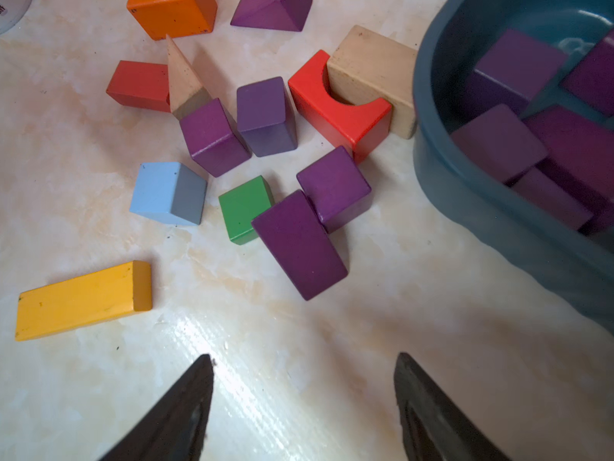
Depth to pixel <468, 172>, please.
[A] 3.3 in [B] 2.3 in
[A]
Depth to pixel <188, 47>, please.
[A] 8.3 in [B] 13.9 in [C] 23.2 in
[A]
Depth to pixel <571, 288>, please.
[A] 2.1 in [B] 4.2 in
[B]
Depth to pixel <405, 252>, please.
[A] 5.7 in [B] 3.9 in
[A]
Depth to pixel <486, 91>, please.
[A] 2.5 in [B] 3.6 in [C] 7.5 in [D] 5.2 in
[D]
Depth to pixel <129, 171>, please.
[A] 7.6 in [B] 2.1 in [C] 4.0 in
[A]
